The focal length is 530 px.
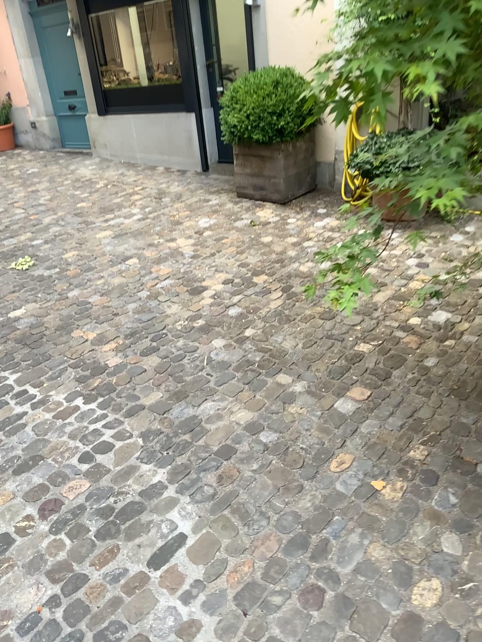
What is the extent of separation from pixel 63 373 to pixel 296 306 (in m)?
1.37

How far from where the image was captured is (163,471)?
207cm

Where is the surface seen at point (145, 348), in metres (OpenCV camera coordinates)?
(-0.51, 0.19, 2.89)

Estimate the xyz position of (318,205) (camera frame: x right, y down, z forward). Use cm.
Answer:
(72, -99, 489)

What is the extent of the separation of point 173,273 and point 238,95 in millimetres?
1958

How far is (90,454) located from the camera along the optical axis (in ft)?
7.14

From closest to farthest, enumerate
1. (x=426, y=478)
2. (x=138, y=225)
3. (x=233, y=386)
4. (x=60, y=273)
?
(x=426, y=478), (x=233, y=386), (x=60, y=273), (x=138, y=225)

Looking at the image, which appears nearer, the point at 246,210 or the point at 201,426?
the point at 201,426

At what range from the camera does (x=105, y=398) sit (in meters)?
2.51

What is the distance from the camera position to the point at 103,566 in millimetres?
1702

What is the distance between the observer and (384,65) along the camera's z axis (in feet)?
3.08

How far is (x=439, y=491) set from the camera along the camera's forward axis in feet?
6.14

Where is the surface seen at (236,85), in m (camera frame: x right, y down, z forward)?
(-0.04, -2.06, 4.82)

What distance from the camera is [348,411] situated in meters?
2.31

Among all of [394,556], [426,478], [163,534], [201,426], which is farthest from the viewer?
[201,426]

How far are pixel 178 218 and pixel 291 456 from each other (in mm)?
3197

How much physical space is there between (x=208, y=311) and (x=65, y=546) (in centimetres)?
170

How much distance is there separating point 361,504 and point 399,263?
2.17m

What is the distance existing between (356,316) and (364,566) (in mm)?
1601

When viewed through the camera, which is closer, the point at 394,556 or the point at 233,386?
the point at 394,556

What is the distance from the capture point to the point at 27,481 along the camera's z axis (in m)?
2.06

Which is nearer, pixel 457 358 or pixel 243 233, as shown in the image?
pixel 457 358

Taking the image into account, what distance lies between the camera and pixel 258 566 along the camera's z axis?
65.7 inches
